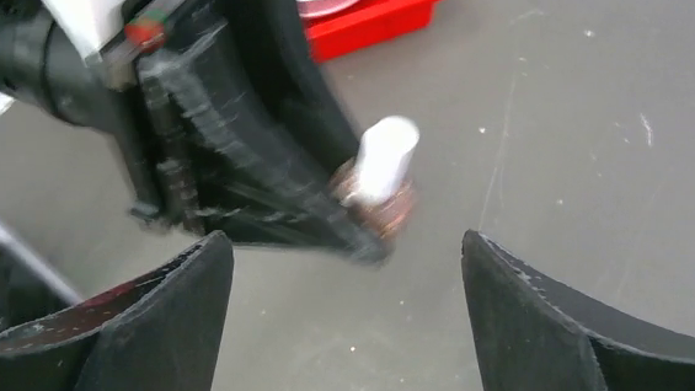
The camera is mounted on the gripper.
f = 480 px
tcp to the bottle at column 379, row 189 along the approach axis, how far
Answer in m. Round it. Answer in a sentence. Along where the gripper points, the separation between its tips and the bottle at column 379, row 189 is 0.03 m.
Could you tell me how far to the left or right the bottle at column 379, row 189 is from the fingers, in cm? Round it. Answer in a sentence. Taken left-right from the claw, the bottle at column 379, row 189 is located 1 cm to the right.
